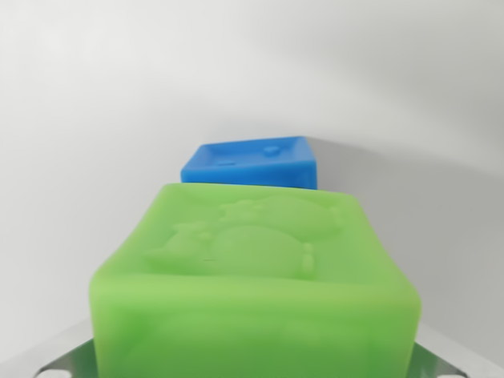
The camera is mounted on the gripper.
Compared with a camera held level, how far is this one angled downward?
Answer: 74°.
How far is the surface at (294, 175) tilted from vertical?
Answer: 82°.
